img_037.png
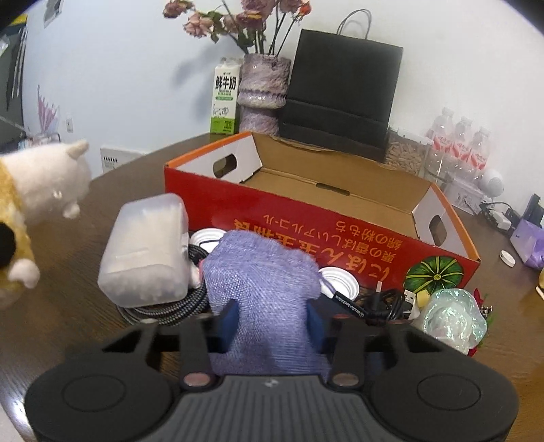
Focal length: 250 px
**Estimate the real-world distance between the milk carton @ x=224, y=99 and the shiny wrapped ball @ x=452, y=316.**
Approx. 0.719m.

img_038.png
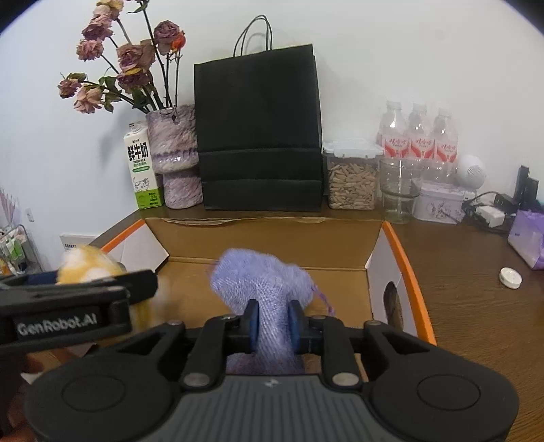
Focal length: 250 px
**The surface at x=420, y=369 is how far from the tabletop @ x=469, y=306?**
Approx. 0.265m.

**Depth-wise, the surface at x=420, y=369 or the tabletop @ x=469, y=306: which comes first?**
The surface at x=420, y=369.

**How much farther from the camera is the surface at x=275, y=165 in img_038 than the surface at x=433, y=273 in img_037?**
0.277m.

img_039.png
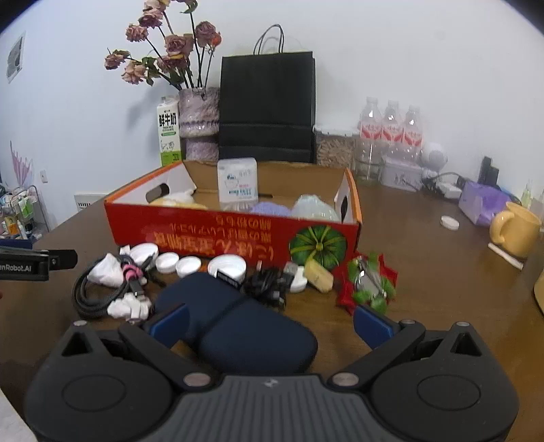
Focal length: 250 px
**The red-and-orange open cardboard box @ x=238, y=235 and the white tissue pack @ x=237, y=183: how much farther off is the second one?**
Approx. 0.129m.

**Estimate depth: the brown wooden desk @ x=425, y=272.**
Approx. 0.288m.

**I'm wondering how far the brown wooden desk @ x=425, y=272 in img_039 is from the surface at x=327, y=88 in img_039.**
Approx. 0.591m.

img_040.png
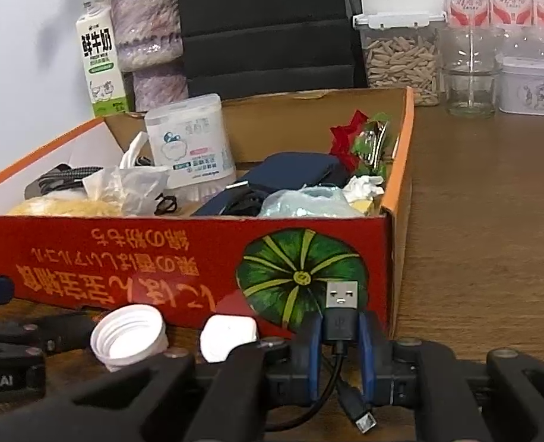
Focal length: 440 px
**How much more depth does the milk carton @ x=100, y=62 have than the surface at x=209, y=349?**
Approx. 0.506m.

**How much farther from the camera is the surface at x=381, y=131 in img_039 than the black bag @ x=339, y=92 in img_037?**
0.093m.

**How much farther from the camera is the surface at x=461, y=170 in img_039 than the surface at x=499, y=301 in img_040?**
0.408m.

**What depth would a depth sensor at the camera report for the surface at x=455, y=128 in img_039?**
Approx. 0.560m.

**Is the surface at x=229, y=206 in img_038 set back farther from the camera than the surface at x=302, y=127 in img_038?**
Yes.

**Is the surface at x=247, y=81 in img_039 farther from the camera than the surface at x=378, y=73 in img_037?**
Yes.

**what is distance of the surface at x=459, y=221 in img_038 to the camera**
Approx. 0.409m.

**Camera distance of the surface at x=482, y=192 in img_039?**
Approx. 0.403m.

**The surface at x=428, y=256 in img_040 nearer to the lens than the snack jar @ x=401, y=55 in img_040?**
Yes.

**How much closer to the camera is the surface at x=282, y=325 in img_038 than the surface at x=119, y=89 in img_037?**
0.694m.

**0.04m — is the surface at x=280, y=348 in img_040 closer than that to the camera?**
No.

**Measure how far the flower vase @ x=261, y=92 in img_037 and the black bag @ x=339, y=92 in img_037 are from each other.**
Approx. 0.196m.

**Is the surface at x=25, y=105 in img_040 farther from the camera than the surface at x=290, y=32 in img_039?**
Yes.

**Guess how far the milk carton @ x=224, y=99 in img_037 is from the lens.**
Approx. 0.623m.

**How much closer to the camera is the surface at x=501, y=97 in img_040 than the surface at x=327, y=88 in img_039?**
0.128m.

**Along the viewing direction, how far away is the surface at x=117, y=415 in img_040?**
Approx. 0.065m.

